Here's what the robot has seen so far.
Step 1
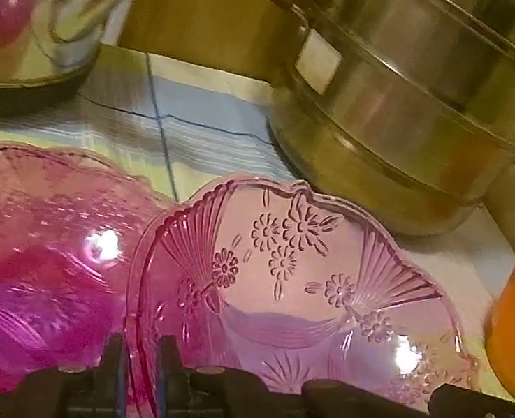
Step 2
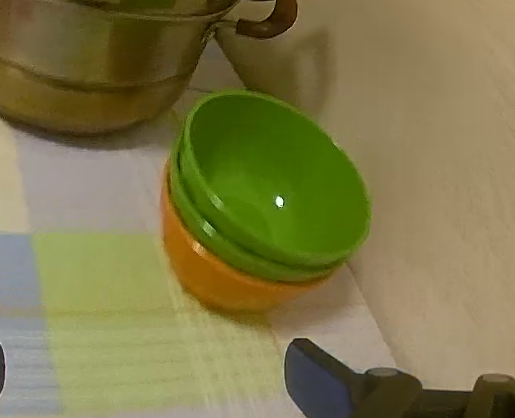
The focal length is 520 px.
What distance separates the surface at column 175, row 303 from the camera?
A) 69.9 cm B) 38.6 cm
B

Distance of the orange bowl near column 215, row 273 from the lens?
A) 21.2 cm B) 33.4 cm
B

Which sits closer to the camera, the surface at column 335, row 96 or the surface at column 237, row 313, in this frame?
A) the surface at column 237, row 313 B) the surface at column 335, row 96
A

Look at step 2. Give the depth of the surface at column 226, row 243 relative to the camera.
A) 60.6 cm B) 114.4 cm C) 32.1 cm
C

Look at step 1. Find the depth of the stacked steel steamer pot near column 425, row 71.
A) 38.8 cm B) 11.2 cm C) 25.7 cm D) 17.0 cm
A

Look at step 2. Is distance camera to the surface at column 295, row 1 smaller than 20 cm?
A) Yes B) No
B

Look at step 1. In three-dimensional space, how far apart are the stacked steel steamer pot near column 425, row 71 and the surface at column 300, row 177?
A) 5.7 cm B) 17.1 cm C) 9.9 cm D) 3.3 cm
B

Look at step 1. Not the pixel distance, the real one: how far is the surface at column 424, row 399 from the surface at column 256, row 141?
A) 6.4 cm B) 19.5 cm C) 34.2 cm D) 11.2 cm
C

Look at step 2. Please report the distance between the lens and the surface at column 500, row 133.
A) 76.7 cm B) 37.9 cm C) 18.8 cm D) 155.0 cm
B

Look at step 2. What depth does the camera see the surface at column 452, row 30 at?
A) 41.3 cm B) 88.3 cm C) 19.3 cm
A

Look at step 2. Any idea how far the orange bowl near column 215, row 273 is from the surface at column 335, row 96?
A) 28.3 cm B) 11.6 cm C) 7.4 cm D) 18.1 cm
A

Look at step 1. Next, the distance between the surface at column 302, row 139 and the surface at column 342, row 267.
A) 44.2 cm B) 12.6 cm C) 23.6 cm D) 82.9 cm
C

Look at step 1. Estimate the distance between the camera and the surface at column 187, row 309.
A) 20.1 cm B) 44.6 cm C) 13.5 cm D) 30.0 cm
A

